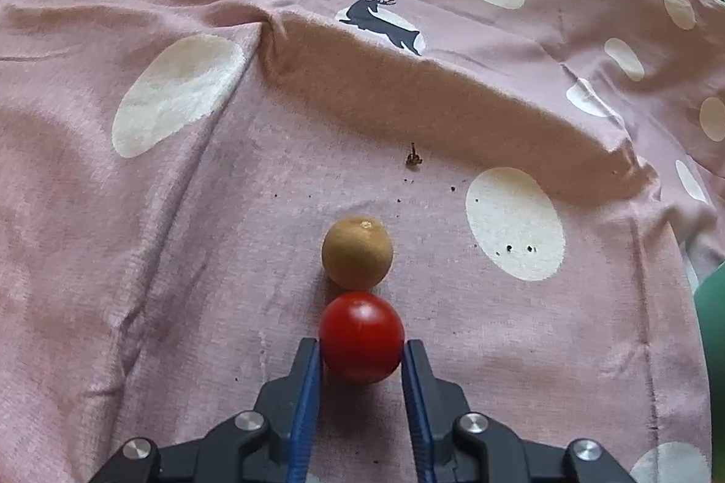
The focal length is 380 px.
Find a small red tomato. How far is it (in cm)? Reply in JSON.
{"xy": [360, 330], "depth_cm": 11.2}
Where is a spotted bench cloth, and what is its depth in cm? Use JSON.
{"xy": [114, 175], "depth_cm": 12.4}
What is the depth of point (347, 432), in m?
0.12
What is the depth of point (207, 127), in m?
0.13
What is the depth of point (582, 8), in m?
0.33
